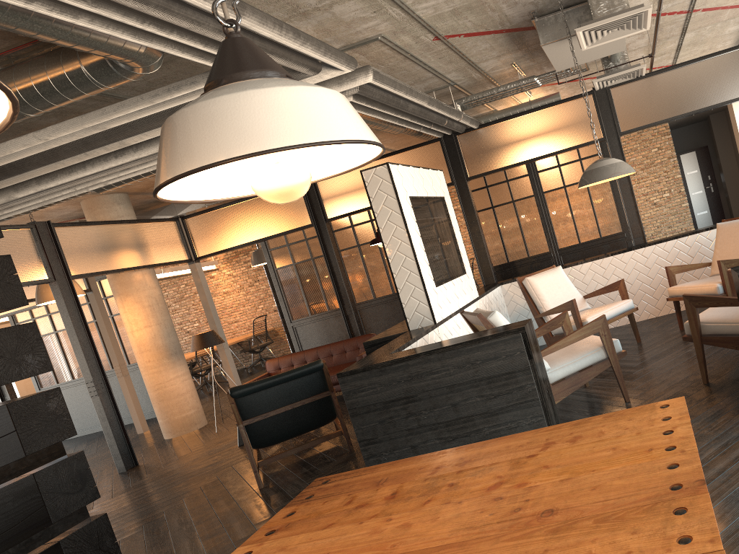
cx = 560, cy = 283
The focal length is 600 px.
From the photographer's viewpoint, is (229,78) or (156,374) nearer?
(229,78)

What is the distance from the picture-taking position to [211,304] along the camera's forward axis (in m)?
8.22

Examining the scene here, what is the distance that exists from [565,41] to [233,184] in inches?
186

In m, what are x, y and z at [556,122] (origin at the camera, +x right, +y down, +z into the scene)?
(-0.04, -1.96, 7.33)

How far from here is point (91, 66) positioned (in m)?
3.27

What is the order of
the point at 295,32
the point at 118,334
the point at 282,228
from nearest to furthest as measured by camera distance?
the point at 295,32 → the point at 282,228 → the point at 118,334

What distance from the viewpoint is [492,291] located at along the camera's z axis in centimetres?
652

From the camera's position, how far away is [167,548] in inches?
151

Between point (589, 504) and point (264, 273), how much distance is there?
13.7 metres

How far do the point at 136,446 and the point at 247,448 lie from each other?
14.6 feet

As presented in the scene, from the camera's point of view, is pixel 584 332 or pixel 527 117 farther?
pixel 527 117

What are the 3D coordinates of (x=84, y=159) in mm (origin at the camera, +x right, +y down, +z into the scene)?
(-3481, -908, 4395)

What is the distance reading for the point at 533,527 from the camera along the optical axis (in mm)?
1180

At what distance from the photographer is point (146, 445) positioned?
297 inches

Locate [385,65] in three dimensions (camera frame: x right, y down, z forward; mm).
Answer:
(-1581, -1962, 5407)

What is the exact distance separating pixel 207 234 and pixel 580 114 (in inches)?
206

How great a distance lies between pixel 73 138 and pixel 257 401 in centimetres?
217

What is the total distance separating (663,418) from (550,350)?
248 cm

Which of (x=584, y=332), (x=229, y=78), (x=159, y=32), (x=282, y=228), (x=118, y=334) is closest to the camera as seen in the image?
(x=229, y=78)

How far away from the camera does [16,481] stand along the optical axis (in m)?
3.04

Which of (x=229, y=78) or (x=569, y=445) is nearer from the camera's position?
(x=229, y=78)

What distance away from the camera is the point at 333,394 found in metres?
4.83

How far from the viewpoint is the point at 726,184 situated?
1332 centimetres
